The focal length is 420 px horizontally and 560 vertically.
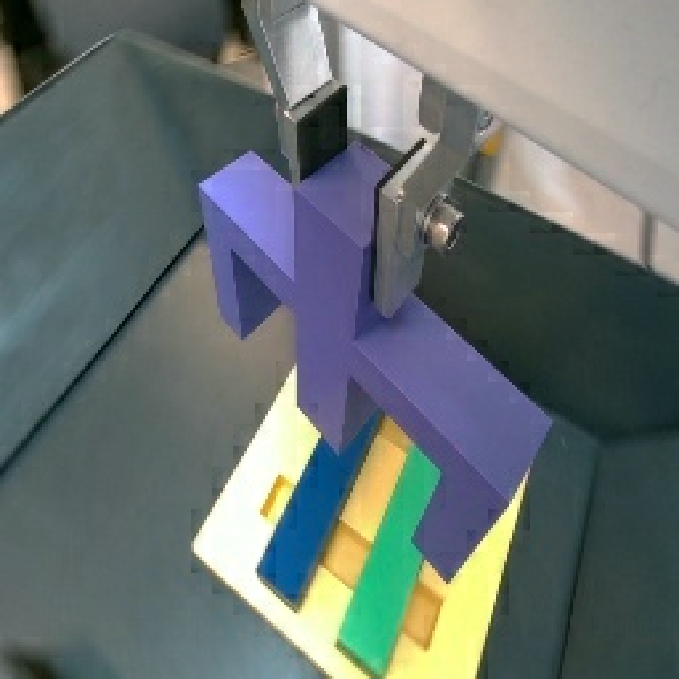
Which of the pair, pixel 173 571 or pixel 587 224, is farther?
pixel 587 224

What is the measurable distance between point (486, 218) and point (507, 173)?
0.10m

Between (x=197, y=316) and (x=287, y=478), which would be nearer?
(x=287, y=478)

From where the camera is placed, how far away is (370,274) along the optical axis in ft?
0.45

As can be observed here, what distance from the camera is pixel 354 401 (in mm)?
184

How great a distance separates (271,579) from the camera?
0.31 metres

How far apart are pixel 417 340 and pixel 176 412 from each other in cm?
37.4

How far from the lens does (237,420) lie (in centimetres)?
45.7

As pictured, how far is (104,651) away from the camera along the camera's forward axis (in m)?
0.36

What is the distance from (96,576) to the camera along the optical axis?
15.22 inches

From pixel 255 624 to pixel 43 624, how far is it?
0.19 m

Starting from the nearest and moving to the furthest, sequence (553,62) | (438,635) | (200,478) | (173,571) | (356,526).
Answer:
(553,62), (438,635), (356,526), (173,571), (200,478)

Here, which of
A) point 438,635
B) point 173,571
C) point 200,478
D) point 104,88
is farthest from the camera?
point 104,88

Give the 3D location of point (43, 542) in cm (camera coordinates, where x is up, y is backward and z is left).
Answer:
(-14.9, -40.1, 28.2)

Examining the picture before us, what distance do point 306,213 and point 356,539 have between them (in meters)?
0.28

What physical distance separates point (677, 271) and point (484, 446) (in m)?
0.38

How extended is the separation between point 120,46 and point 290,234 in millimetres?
507

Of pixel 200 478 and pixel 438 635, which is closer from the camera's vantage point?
pixel 438 635

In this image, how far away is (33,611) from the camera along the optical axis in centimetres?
37.5

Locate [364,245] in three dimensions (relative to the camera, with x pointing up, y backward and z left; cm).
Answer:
(2.2, -12.7, -1.0)

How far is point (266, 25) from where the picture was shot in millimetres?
117

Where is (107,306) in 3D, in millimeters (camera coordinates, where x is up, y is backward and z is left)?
(30, -502, 274)

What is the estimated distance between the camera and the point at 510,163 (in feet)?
1.54
